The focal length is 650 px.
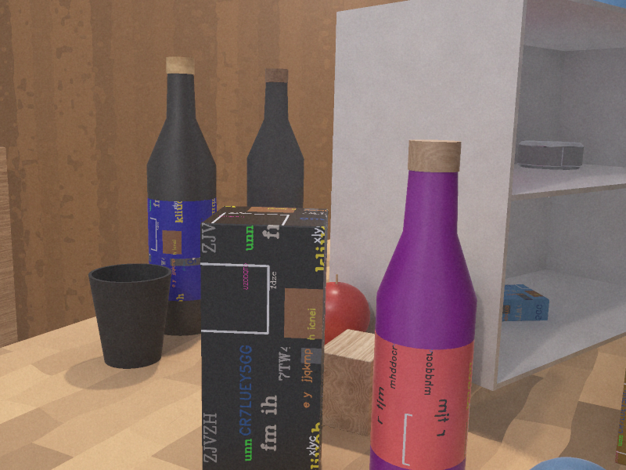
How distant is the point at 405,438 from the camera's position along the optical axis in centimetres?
38.2

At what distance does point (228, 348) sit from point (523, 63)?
72.7 cm

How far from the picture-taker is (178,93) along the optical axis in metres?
0.696

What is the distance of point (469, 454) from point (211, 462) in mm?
199

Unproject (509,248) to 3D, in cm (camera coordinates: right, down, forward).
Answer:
(29.8, 2.1, 98.6)

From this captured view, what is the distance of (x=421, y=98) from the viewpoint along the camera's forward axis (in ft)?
2.054

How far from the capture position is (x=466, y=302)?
372 millimetres

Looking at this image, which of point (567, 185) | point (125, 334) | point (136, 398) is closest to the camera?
point (136, 398)

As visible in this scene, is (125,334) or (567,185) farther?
(567,185)

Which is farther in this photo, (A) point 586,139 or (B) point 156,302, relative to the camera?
(A) point 586,139

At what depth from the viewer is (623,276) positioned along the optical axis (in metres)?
0.963

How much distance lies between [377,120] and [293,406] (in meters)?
0.371

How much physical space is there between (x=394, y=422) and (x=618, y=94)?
2.467 feet

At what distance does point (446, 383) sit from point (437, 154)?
0.131 m

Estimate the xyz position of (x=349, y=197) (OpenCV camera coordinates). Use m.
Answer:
(0.040, -0.042, 0.719)

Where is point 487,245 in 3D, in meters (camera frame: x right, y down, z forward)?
(0.157, 0.009, 0.583)

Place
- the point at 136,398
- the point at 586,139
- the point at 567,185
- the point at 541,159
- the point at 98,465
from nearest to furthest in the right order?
the point at 98,465, the point at 136,398, the point at 567,185, the point at 541,159, the point at 586,139

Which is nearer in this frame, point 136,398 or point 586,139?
point 136,398

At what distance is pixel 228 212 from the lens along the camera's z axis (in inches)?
16.12

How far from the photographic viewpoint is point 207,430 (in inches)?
15.43

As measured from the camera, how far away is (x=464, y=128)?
0.590 meters

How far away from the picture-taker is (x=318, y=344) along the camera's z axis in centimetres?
37.9

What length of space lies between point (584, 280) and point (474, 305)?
690 mm
